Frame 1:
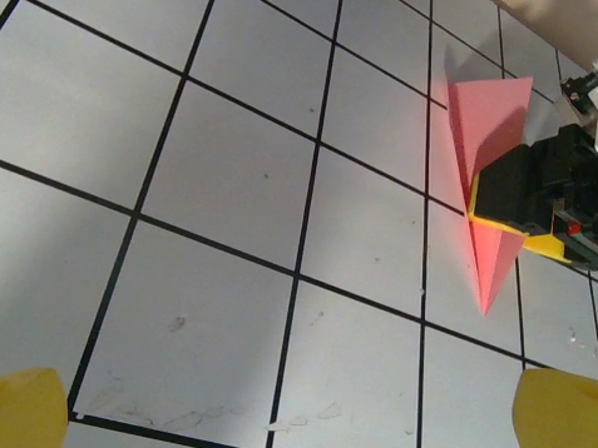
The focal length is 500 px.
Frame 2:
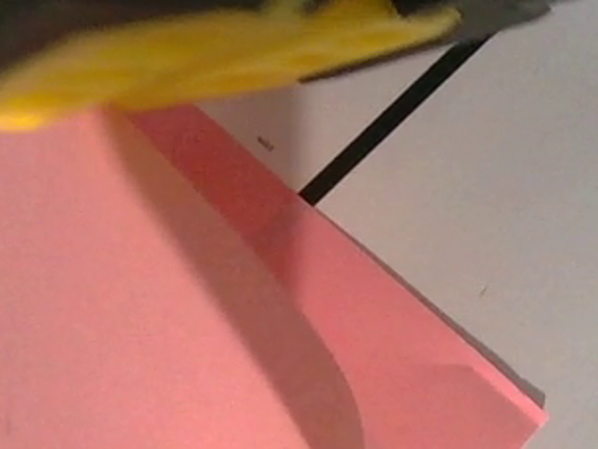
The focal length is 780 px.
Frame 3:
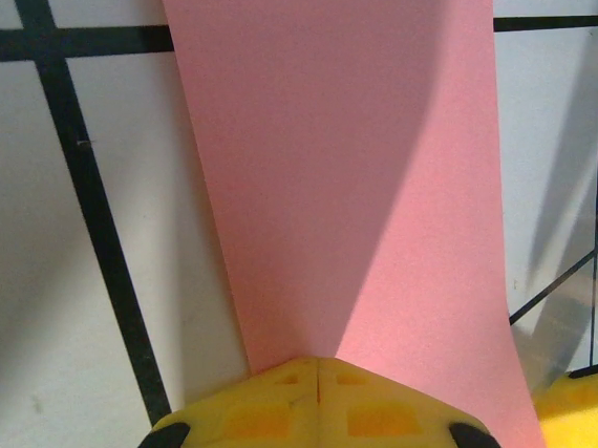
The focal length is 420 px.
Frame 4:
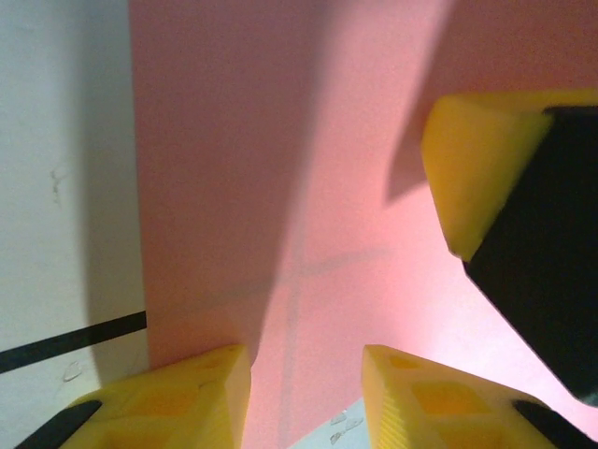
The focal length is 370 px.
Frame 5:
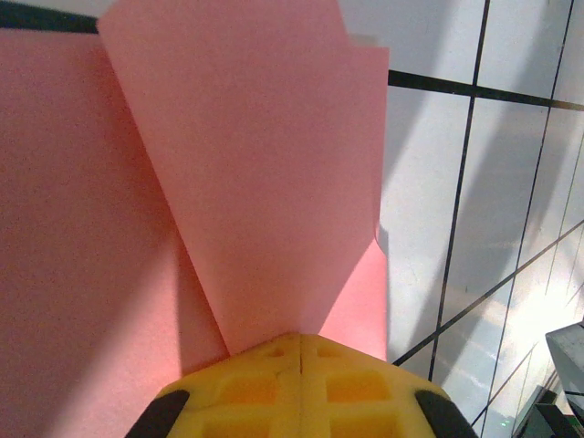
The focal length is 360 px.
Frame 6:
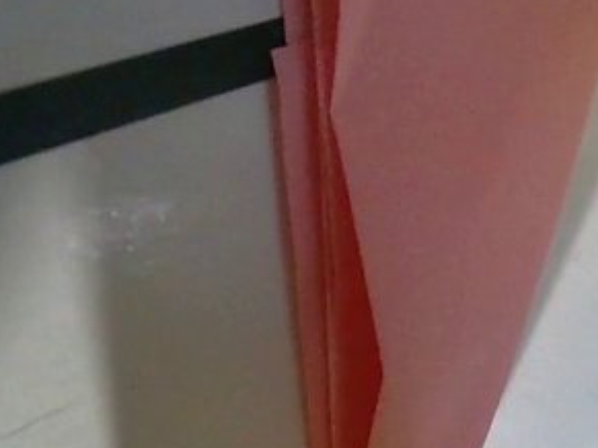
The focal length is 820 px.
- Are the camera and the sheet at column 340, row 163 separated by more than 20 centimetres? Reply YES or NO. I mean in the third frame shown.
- NO
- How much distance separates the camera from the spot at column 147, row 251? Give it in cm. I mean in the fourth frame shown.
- 6.9 centimetres.
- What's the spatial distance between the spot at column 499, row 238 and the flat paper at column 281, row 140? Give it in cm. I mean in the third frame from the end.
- That's roughly 4.9 centimetres.
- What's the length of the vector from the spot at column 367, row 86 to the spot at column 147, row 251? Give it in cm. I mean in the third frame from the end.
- Just about 6.3 centimetres.
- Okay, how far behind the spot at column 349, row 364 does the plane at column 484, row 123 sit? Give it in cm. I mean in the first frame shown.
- Approximately 11.5 centimetres.
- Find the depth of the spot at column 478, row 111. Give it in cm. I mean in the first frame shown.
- I'd say 41.4 centimetres.
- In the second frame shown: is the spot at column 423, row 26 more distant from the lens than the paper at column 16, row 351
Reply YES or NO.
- NO
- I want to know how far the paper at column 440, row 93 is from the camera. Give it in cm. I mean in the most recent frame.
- Somewhere near 7.0 centimetres.
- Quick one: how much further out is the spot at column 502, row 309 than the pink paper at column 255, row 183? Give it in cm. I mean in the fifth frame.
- My estimate is 14.7 centimetres.
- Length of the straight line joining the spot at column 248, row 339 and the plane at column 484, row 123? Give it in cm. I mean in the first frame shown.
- It's about 27.1 centimetres.
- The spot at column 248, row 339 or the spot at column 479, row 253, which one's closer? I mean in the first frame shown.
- It looks like the spot at column 248, row 339 is nearer.
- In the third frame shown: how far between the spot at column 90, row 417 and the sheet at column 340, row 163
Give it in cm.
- I'd say 6.7 centimetres.
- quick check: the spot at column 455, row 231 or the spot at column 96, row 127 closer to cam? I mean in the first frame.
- The spot at column 96, row 127 is closer.
